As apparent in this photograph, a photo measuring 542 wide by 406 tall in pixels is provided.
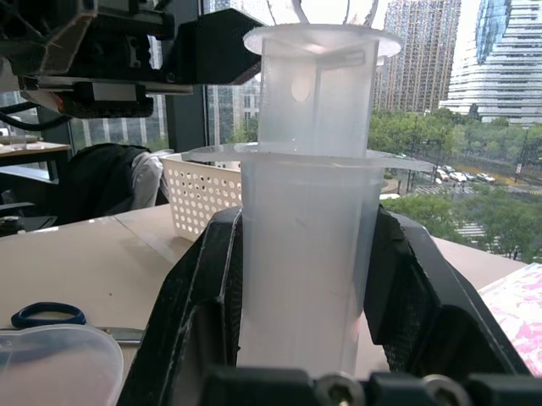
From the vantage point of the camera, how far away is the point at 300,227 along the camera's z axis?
79 mm

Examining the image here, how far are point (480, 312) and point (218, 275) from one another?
0.161 ft

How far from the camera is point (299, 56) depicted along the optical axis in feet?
0.247

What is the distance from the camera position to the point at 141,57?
15.5 centimetres

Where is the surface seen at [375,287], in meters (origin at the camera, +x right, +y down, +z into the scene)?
(0.026, 0.020, 0.079)

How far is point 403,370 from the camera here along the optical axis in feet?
0.216

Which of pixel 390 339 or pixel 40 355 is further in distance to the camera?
pixel 40 355

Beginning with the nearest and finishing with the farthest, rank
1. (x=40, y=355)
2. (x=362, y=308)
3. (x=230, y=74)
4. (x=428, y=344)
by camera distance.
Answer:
1. (x=428, y=344)
2. (x=362, y=308)
3. (x=230, y=74)
4. (x=40, y=355)

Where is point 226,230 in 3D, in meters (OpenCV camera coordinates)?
(-0.010, 0.007, 0.083)

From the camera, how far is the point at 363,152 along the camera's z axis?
3.10 inches

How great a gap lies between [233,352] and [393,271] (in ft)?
0.124

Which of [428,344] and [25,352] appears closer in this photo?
[428,344]

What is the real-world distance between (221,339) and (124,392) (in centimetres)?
1.8

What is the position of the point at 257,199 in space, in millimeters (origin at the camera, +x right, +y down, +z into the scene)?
(-2, -1, 81)

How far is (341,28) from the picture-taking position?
71mm

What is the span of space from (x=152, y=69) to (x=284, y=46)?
0.107m

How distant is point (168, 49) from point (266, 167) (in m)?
0.116

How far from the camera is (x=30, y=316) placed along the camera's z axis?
13.35 inches

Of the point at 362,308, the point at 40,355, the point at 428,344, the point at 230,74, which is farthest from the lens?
the point at 40,355

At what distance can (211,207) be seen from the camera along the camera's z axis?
0.457 m

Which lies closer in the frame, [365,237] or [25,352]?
[365,237]

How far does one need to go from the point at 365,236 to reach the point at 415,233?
0.036 ft

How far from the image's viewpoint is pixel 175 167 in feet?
1.578
